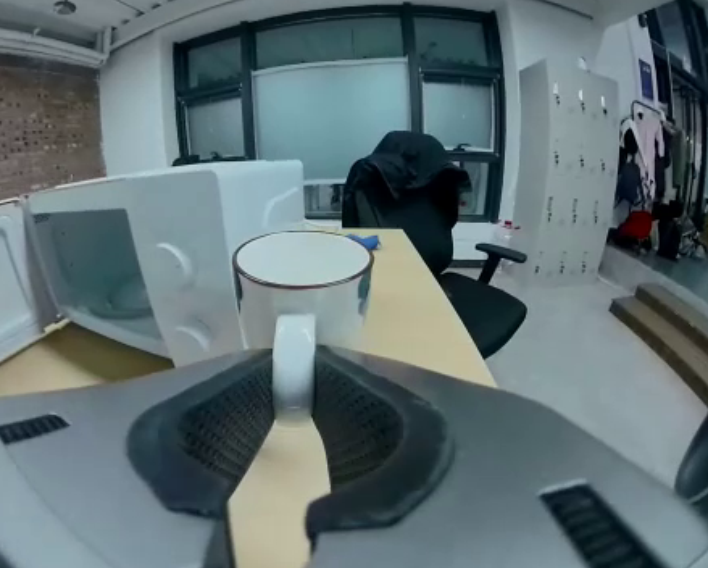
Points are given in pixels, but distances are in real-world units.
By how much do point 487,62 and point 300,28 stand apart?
6.678 feet

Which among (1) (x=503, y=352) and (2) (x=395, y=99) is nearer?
(1) (x=503, y=352)

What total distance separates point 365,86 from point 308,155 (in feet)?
3.084

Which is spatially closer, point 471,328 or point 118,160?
point 471,328

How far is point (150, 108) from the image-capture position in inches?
62.92

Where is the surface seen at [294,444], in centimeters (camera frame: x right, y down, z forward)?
(-5.4, 16.9, 23.5)

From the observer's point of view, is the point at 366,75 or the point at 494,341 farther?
the point at 366,75

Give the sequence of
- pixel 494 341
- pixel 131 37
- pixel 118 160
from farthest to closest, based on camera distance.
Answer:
pixel 118 160, pixel 131 37, pixel 494 341

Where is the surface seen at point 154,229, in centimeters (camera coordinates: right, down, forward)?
(-16.2, -3.8, 15.2)

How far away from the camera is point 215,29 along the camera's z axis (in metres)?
1.419

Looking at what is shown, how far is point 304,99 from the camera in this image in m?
1.997

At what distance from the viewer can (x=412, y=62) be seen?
1803 mm

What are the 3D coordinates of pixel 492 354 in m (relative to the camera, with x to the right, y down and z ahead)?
(0.510, 0.267, 0.885)

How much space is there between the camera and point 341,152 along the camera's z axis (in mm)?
2292

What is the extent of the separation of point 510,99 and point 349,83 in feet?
5.315

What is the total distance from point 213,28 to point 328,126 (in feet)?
5.751

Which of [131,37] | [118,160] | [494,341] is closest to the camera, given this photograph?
[494,341]

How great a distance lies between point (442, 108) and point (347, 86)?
3.268 ft

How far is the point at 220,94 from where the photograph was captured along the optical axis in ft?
6.145

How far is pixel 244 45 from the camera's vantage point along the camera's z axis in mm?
1603

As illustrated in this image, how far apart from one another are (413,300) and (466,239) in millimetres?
2171

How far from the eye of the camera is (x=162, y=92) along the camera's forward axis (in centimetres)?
154.9

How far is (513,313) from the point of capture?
958 millimetres
